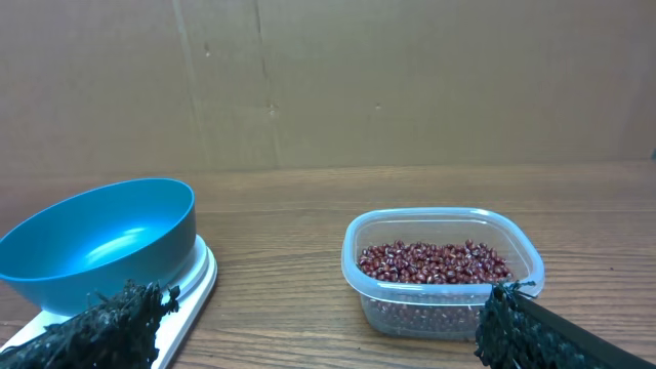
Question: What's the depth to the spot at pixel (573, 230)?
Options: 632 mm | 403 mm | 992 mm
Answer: 403 mm

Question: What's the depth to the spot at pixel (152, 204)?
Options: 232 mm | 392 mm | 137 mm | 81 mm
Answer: 392 mm

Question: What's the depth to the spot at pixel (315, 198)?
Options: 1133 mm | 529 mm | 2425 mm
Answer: 529 mm

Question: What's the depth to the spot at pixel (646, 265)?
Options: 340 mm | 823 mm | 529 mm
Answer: 340 mm

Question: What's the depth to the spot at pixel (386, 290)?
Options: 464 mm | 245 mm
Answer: 245 mm

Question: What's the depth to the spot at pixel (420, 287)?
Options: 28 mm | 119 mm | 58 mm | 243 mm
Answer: 243 mm

